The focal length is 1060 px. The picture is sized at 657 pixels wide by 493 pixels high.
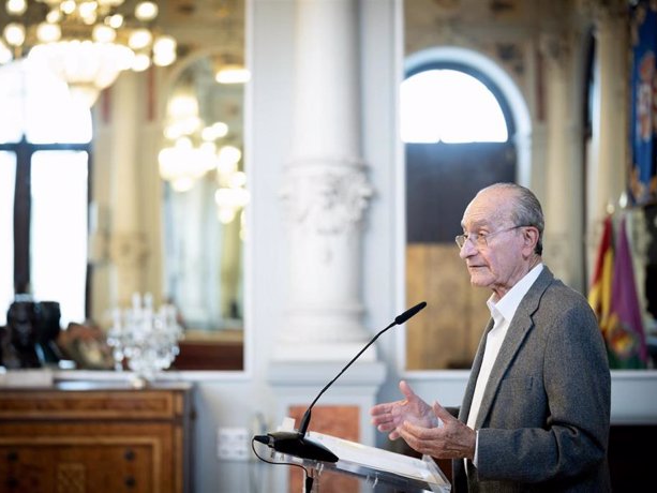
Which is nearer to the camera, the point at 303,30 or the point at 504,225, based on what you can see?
the point at 504,225

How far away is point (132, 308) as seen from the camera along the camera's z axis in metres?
5.19

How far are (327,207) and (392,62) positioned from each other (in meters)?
0.83

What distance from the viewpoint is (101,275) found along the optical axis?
17.2 feet

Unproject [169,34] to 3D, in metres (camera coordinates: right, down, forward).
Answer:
(-0.79, -1.05, 5.26)

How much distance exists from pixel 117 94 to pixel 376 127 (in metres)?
1.31

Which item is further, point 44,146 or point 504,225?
point 44,146

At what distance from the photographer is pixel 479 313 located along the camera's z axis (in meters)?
5.20

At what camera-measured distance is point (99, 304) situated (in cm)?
521

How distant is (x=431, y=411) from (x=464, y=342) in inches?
109

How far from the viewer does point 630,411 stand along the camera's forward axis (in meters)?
5.12

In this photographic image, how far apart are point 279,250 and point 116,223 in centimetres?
83

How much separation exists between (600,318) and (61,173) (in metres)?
2.83

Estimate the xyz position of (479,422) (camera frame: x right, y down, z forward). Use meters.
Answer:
(0.34, 0.40, 2.41)

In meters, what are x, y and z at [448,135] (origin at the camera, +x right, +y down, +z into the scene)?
(0.61, -0.56, 5.34)

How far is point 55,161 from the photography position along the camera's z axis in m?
5.32

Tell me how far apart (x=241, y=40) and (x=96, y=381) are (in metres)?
1.81

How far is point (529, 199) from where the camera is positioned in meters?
2.46

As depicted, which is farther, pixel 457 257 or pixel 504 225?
pixel 457 257

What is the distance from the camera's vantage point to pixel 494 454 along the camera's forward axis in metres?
2.22

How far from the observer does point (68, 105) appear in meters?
5.32
